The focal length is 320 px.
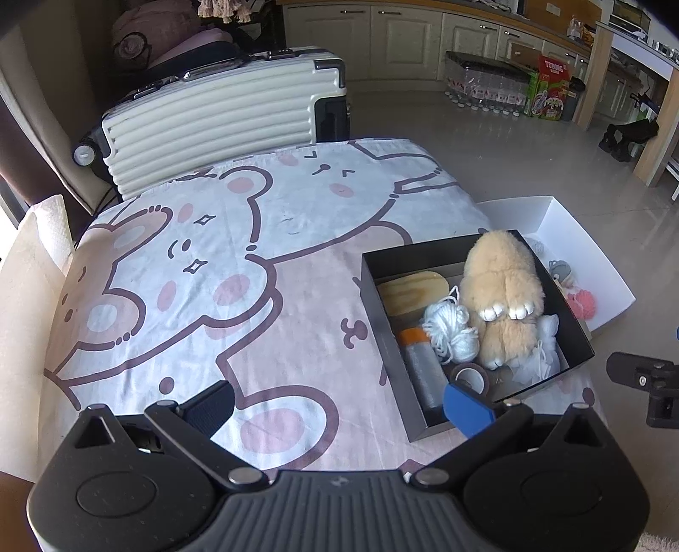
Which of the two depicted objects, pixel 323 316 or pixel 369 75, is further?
pixel 369 75

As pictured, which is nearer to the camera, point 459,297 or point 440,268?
point 459,297

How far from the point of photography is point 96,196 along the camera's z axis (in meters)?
0.50

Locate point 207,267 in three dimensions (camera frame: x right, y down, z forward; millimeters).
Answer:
(-176, -56, 398)

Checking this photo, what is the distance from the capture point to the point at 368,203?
45.9cm

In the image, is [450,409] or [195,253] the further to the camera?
[195,253]

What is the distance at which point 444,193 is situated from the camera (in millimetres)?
473

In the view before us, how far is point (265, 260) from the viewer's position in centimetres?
39.9

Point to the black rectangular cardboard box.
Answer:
[368, 276]

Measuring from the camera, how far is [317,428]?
0.28 m

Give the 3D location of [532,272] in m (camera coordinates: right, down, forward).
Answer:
(0.207, -0.040, 0.291)

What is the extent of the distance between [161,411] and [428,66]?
167.0 cm

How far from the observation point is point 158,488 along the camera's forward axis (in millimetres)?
50

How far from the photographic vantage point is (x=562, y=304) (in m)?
0.28

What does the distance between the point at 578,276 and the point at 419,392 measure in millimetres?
577

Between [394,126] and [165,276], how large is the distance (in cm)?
97.4

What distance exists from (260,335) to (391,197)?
293mm

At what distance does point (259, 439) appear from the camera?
10.93 inches
